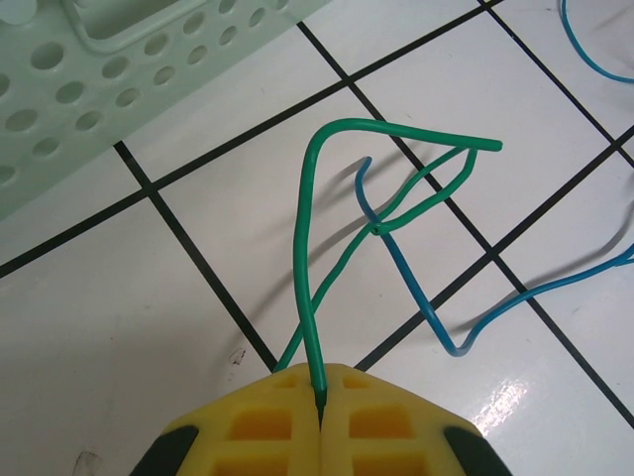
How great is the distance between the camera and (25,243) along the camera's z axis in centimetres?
13.4

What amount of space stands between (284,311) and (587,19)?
23.9 centimetres

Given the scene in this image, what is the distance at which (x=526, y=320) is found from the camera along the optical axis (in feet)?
0.521

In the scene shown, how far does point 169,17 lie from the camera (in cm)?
11.4

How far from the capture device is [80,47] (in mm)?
101

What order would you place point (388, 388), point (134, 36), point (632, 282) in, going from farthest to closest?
1. point (632, 282)
2. point (134, 36)
3. point (388, 388)

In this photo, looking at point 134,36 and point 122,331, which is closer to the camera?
point 134,36

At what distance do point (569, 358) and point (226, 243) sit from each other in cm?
14.4

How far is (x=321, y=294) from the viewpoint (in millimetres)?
147

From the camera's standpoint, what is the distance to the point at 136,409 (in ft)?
0.411

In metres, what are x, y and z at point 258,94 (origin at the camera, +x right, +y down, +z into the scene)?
(-0.025, -0.063, 0.168)

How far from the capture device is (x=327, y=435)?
0.204ft

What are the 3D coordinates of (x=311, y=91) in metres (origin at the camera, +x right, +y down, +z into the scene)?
(-0.002, -0.066, 0.173)

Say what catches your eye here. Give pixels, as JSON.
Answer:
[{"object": "green cable", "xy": [305, 249]}, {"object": "blue cable", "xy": [416, 288]}]

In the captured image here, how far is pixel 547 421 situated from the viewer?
148mm

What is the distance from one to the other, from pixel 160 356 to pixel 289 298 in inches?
1.89

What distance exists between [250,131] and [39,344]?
107mm

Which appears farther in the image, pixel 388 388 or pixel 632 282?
pixel 632 282
